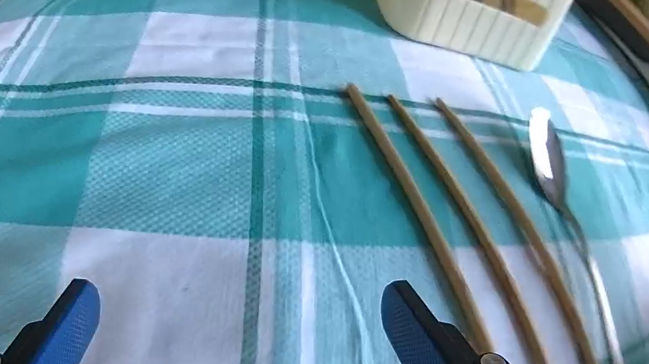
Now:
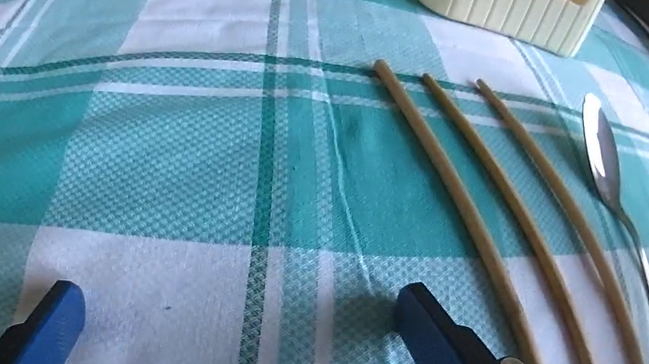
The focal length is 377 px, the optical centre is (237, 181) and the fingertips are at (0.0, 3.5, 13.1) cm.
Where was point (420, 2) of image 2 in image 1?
[390, 25]
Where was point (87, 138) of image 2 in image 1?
[108, 153]
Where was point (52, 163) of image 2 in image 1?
[77, 174]
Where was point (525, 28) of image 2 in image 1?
[485, 47]
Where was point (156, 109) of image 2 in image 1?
[165, 128]
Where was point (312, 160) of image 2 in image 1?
[294, 170]
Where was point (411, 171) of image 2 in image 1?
[375, 178]
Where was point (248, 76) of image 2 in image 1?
[239, 99]
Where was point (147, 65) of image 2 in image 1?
[153, 88]
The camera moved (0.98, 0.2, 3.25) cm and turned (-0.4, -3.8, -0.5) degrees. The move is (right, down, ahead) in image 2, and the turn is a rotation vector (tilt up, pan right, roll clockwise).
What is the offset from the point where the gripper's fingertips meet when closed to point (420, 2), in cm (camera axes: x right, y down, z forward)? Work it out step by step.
In image 1: (390, 25)
Lens distortion: too large to triangulate
Estimated depth ≈ 21.3 cm
Right of the camera ≈ 12.4 cm
Down from the camera ≈ -12.2 cm
From the fingertips = (right, down, depth) - fingertips = (12.4, -12.2, 21.3) - (0.0, 3.5, 13.1) = (12.4, -15.7, 8.2) cm
Would closing now pinch that exact spot? no
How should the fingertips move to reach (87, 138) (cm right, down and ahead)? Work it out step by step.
In image 1: (108, 153)
Lens distortion: small
Corrected for the turn = (108, 153) rotated by (0.4, 3.8, 0.5) degrees = (136, 150)
Disparity in x = 136 - 87 = 49 px
Pixels from centre = 136 - 237 = -101 px
Depth = (focal length * move right - pixels from centre * move ahead) / disparity = (377 * 0.98 - (-101) * 3.25) / 49 = (369.46 - (-328.25)) / 49 = 697.71 / 49 = 14.2 cm
Right of the camera ≈ -6.0 cm
Down from the camera ≈ -1.7 cm
From the fingertips = (right, down, depth) - fingertips = (-6.0, -1.7, 14.2) - (0.0, 3.5, 13.1) = (-6.0, -5.2, 1.1) cm
Would closing now pinch that exact spot? no
